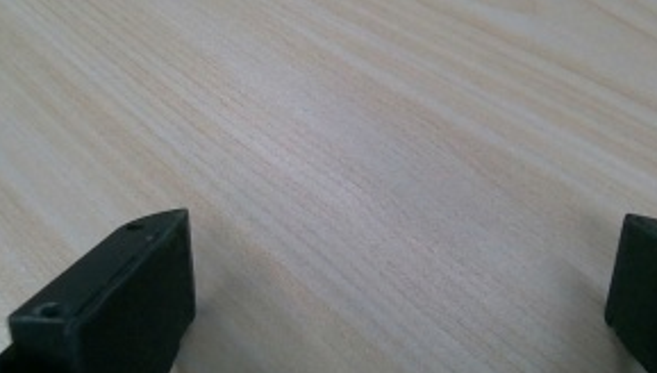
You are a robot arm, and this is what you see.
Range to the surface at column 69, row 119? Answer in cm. 12.9 cm
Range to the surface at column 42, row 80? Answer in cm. 13.6 cm
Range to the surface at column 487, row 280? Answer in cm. 10.2 cm
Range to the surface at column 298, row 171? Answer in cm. 11.8 cm
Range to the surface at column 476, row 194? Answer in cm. 11.3 cm
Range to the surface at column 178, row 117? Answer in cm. 12.7 cm
